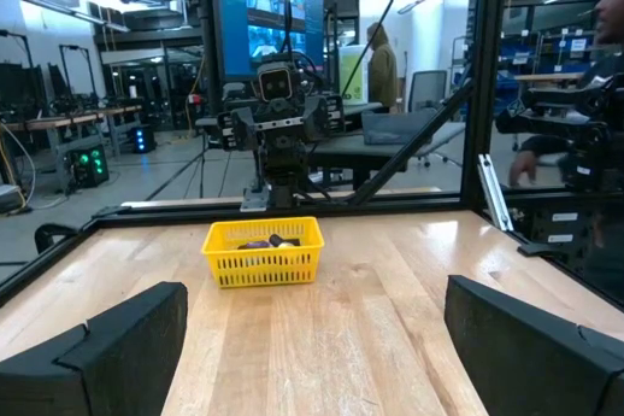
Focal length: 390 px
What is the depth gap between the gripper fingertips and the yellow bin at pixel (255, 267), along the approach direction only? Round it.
0.34 meters.
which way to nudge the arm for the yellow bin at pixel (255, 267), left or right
Left.
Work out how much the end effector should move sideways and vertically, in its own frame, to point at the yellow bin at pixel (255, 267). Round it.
0.04 meters to the left, then 0.17 meters down.
